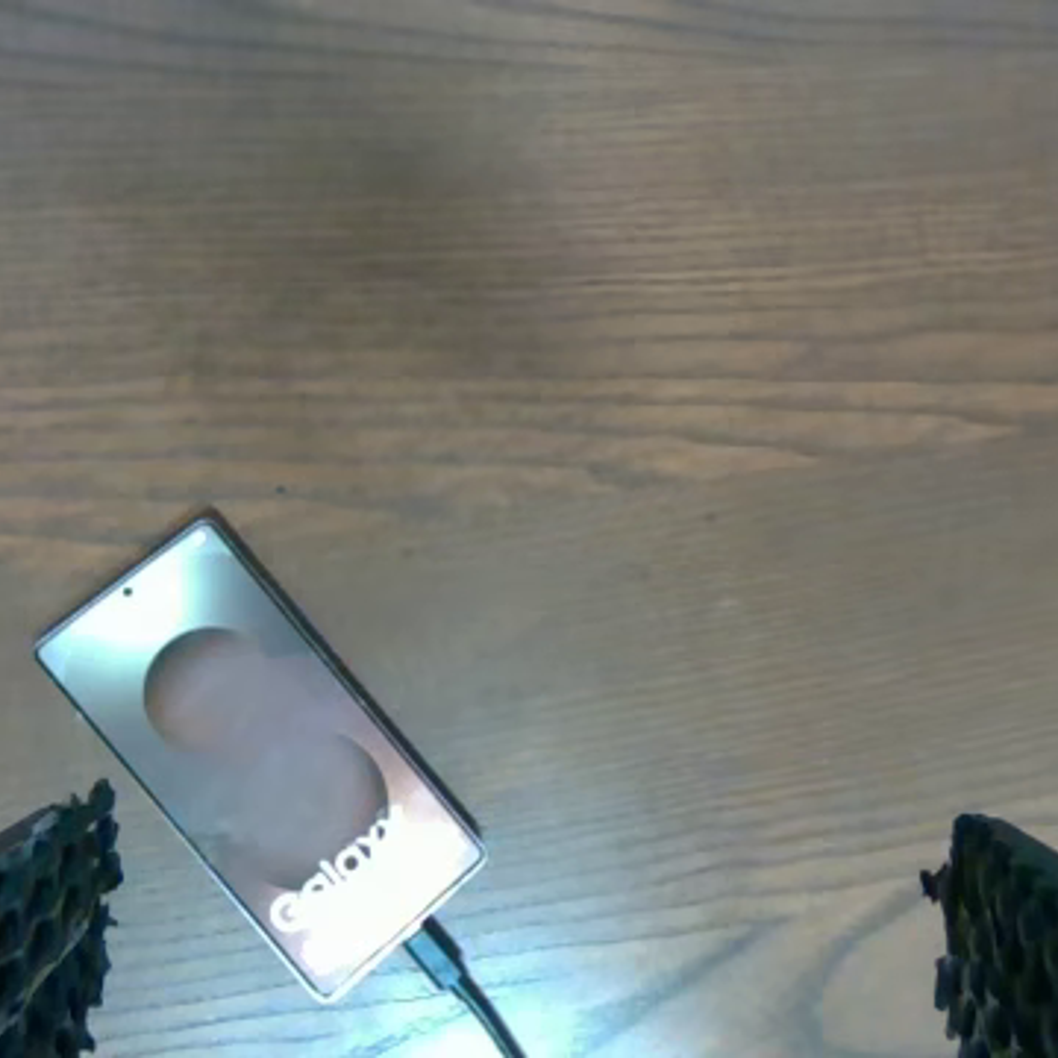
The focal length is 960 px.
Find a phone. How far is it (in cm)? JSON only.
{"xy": [230, 709], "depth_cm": 34.2}
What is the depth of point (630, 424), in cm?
40.1
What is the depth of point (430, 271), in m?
0.39
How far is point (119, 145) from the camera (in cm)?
37.4
